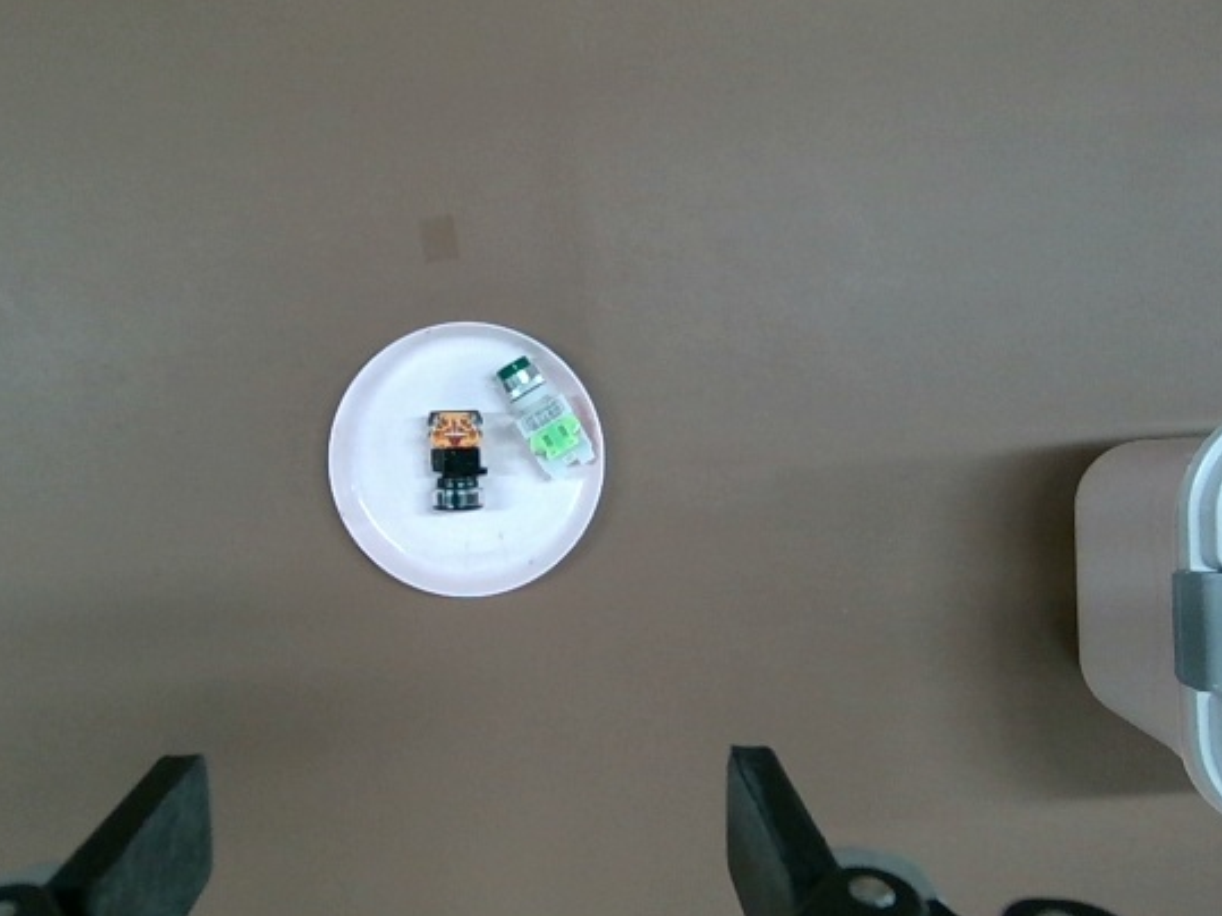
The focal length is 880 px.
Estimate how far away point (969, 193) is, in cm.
61.1
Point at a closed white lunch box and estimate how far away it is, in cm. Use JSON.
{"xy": [1157, 611], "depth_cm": 52.3}
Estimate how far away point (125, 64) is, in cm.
58.7
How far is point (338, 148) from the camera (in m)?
0.595
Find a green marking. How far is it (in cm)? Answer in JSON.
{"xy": [545, 420], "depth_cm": 57.9}
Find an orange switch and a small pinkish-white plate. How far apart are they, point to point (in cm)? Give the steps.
Orange switch: at (454, 456), depth ≈ 58.0 cm
Small pinkish-white plate: at (461, 563), depth ≈ 60.8 cm
Gap across the image ≈ 7.4 cm
Depth gap = 60.8 - 58.0 = 2.8 cm
Distance = √(gap across the image² + depth gap²) = √(7.4² + 2.8²) = 7.9 cm
